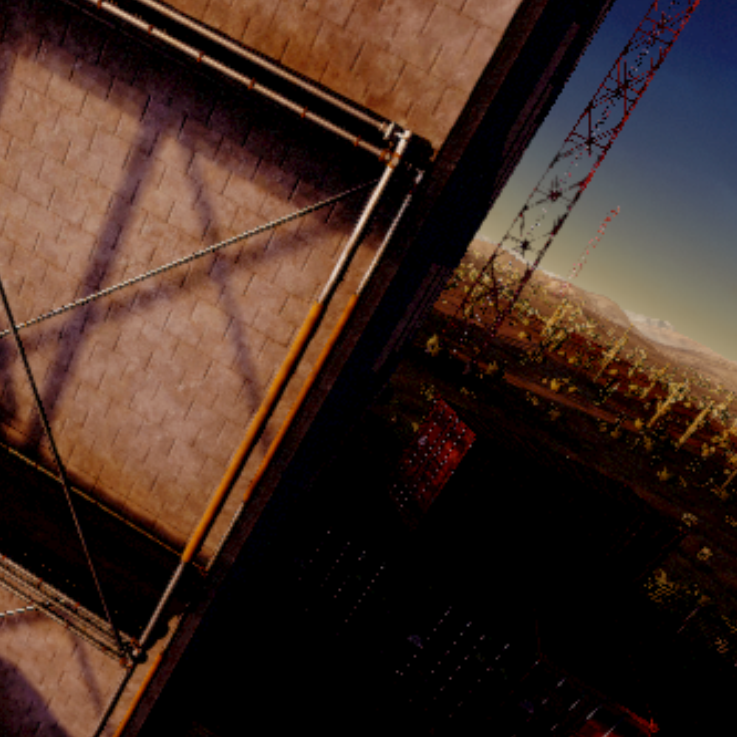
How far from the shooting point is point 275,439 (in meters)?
6.18

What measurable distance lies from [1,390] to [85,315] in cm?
126

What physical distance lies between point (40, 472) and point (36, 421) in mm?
535

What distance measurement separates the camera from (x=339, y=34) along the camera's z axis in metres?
6.03

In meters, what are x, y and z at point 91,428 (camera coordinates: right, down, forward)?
(-2.74, 0.59, 6.67)

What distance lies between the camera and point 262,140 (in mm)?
6178

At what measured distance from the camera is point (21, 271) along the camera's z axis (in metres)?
6.58

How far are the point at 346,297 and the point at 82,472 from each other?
3.14 m

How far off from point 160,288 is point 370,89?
234 cm

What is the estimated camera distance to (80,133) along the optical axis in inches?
250

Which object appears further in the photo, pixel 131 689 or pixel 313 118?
pixel 131 689

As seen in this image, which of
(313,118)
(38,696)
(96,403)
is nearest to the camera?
(313,118)

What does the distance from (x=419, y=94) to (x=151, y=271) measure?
2.54 m

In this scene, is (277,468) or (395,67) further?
(277,468)

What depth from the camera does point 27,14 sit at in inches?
248

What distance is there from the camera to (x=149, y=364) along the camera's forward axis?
652 centimetres

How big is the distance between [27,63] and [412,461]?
497 inches

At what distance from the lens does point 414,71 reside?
5.99 metres

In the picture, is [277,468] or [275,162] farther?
[277,468]

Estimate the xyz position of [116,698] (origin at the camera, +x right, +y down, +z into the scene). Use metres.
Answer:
(-2.00, 2.61, 5.03)

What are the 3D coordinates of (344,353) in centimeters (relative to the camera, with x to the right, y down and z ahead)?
(-26, -9, 644)

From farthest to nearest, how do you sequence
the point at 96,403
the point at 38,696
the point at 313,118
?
the point at 38,696 → the point at 96,403 → the point at 313,118

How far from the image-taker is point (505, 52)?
6.05 meters
